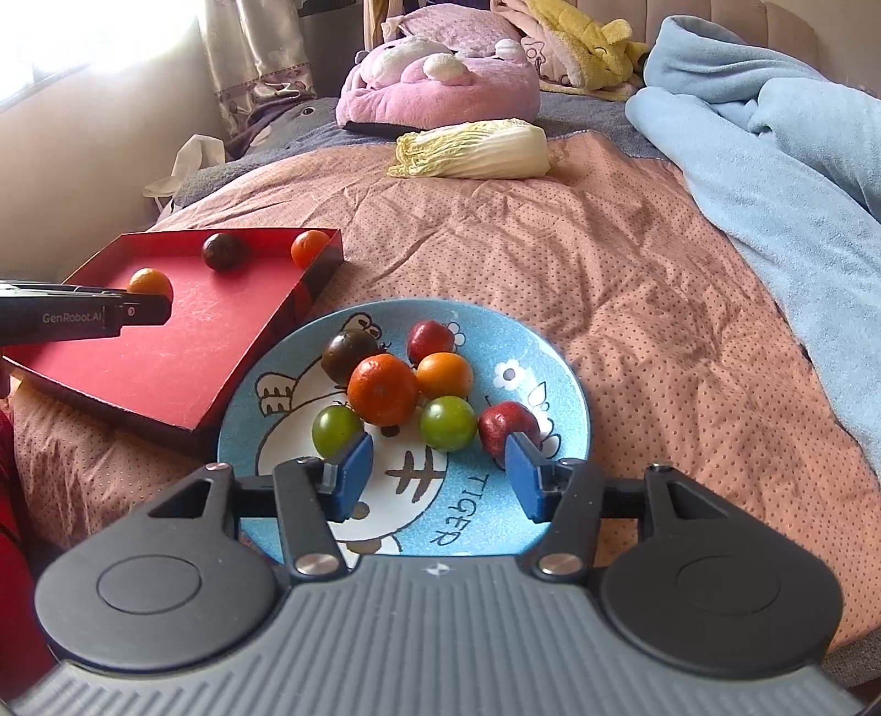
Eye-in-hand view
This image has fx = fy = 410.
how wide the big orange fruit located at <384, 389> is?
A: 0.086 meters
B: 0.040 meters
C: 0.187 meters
B
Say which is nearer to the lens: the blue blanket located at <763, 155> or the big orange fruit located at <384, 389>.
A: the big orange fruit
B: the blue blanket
A
